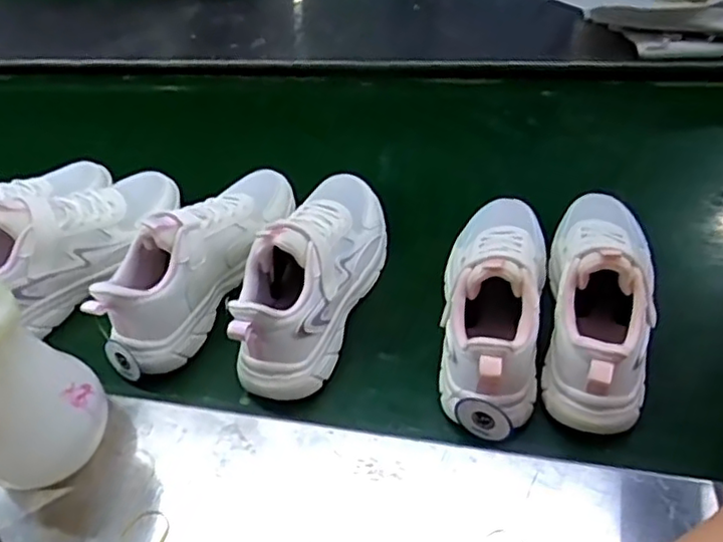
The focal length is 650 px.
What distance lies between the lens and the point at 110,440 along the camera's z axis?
1.846 ft

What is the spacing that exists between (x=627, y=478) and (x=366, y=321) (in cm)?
28.0

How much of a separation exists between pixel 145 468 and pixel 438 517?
24.3cm

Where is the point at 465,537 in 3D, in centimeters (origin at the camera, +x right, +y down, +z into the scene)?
(7.4, 19.0, 46.8)

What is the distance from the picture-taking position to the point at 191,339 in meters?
0.637

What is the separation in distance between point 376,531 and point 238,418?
0.503 ft

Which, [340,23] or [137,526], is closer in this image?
[137,526]

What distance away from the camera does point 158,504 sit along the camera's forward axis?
0.518m

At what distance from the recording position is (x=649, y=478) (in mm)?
479

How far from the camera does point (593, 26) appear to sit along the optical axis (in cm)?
87.7

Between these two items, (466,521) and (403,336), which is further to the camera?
(403,336)

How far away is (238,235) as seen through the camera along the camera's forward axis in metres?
0.667

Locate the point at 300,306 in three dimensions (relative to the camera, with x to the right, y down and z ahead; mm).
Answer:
(-52, 31, 562)

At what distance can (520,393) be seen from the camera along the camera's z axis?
0.536m

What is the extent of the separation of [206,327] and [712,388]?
0.468 metres

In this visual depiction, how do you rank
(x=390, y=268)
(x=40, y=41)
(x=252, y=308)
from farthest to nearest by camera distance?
(x=40, y=41) → (x=390, y=268) → (x=252, y=308)

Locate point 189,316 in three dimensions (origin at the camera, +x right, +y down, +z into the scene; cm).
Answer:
(-16.6, 4.4, 63.0)

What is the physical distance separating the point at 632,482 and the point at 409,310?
27.2 cm

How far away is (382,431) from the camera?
54.3cm

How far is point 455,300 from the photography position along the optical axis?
0.538 m

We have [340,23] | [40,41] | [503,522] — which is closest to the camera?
[503,522]

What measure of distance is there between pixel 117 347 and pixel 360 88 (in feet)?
1.762

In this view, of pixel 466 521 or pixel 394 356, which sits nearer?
pixel 466 521
